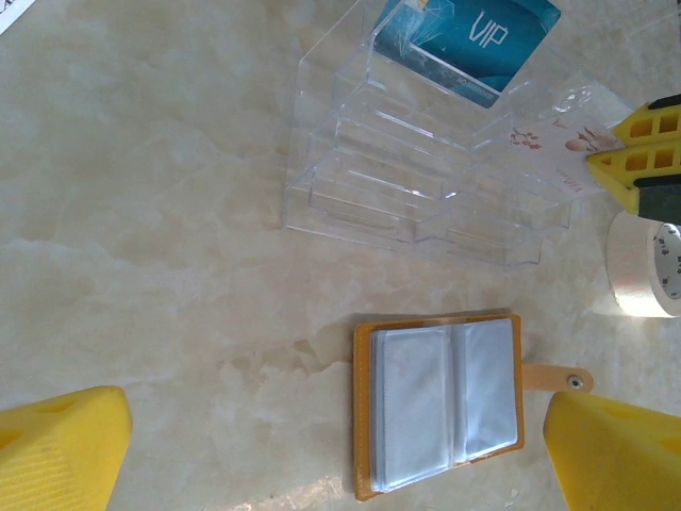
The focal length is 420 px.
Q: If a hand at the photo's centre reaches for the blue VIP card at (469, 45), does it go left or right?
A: Right
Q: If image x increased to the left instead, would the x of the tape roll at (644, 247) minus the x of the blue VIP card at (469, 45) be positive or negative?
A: Negative
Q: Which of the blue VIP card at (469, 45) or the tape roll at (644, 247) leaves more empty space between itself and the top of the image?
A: The tape roll
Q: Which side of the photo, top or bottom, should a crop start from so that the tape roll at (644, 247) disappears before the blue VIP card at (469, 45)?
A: Bottom
